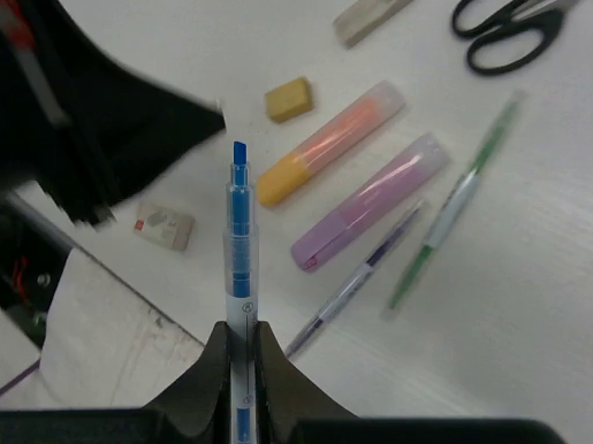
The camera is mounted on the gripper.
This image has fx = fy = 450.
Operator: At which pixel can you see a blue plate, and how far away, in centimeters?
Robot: no blue plate visible
